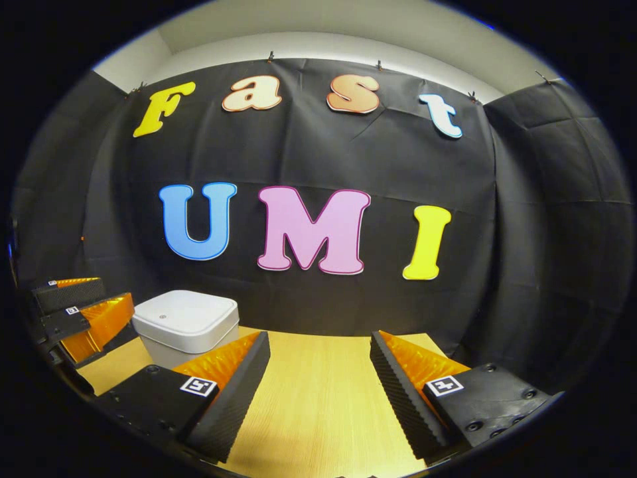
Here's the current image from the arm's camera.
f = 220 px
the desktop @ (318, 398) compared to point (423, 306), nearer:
The desktop @ (318, 398)
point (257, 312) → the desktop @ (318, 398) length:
450 mm
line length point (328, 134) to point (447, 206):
531 mm
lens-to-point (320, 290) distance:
728 mm
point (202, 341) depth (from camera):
294 mm
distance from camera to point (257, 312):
751 mm
